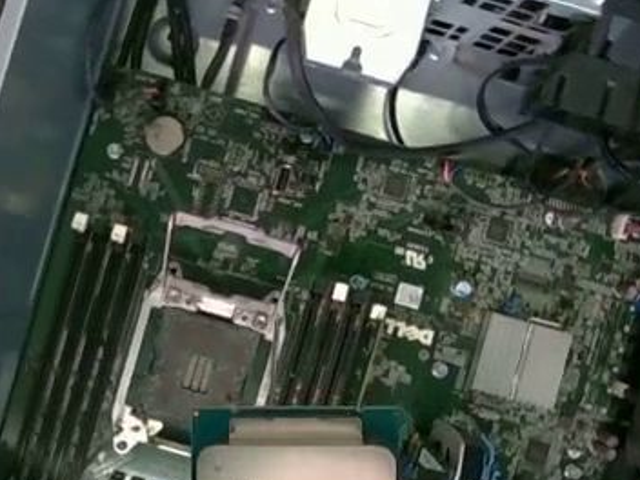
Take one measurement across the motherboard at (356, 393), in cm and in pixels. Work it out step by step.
Actual size: about 30.7 cm
Endpoints: (38, 313), (614, 459)
Size in pixels = sqrt((614 - 38)^2 + (459 - 313)^2) = 594 px
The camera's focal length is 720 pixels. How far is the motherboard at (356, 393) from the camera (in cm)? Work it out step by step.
Distance = focal length * actual size / size in pixels = 720 * 30.7 / 594 = 37.2 cm
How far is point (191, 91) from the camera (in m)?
0.380
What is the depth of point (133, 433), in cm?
37.3
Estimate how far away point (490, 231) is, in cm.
37.8
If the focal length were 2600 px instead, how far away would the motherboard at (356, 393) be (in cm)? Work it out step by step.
Distance = focal length * actual size / size in pixels = 2600 * 30.7 / 594 = 134.4 cm
